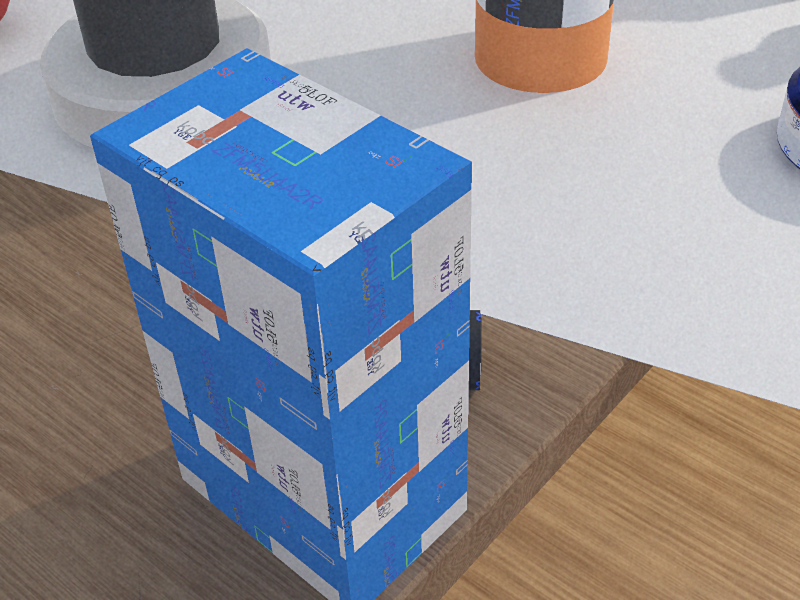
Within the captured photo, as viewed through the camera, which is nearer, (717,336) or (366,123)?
(366,123)

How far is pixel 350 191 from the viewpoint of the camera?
0.303m

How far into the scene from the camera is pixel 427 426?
36.7cm

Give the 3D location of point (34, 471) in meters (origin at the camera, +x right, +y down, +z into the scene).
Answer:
(-0.144, 0.068, 0.445)

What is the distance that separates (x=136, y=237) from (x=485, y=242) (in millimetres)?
226

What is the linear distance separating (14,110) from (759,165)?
40.1 centimetres

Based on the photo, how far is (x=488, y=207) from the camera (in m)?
0.554

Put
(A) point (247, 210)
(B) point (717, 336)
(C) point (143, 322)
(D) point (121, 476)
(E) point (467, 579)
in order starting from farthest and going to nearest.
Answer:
(E) point (467, 579) > (B) point (717, 336) > (D) point (121, 476) > (C) point (143, 322) > (A) point (247, 210)

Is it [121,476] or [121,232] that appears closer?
[121,232]

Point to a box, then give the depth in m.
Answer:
[302, 313], 0.295 m

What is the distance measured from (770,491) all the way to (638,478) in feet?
0.478

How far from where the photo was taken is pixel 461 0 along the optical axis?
699mm

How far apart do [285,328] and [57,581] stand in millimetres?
167

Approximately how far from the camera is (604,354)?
481mm

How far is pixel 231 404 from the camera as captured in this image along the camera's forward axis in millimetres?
363

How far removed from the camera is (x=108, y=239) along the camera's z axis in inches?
21.49

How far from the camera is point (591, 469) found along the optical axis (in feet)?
4.260

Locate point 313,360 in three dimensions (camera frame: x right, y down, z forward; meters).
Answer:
(-0.023, 0.016, 0.306)
